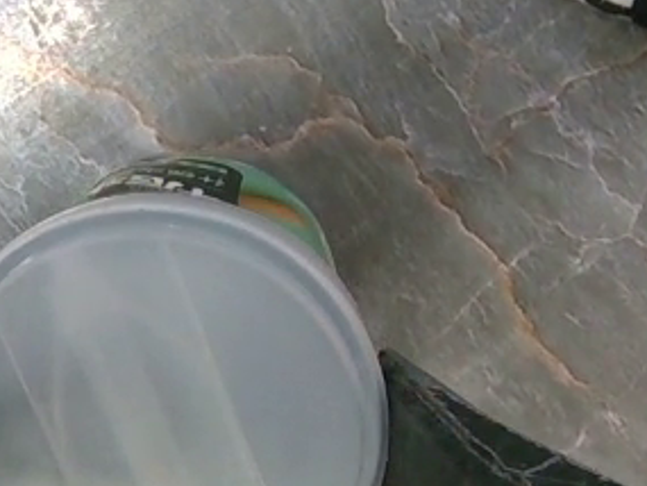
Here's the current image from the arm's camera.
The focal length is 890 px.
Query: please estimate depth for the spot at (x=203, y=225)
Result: The camera is 11.7 cm from the spot at (x=203, y=225).
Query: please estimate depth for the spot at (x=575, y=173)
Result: The camera is 19.2 cm from the spot at (x=575, y=173).
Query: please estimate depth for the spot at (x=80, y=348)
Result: The camera is 11.9 cm from the spot at (x=80, y=348).
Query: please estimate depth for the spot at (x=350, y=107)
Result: The camera is 18.6 cm from the spot at (x=350, y=107).
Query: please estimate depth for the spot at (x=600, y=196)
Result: The camera is 19.4 cm from the spot at (x=600, y=196).
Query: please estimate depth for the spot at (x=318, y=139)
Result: The camera is 18.7 cm from the spot at (x=318, y=139).
